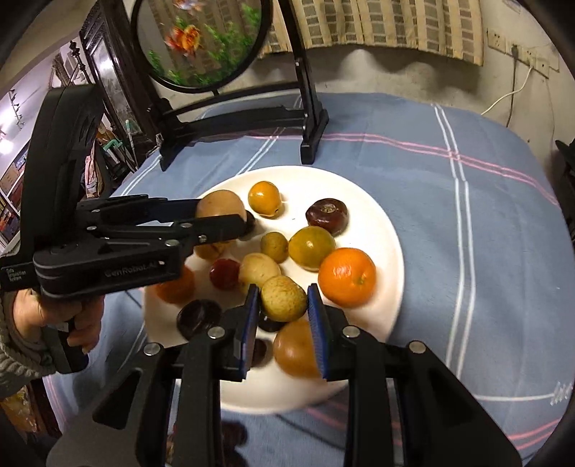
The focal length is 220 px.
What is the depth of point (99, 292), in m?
0.075
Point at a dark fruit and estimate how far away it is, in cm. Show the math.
Position in the image: (328, 213)
Endpoints: (310, 206), (347, 223)
Apparent size = sqrt((347 - 310)**2 + (223 - 206)**2) = 41 px
Physical size ~ 4.0 cm
Depth = focal length * physical size / apparent size = 220 * 4.0 / 41 = 21.5 cm
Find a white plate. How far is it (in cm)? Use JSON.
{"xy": [268, 391], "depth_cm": 13.7}
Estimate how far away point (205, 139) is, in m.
0.455
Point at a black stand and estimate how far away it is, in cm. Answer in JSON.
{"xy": [178, 135], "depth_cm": 44.5}
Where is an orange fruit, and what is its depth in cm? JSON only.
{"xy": [346, 276], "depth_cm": 15.2}
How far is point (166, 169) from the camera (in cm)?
43.1
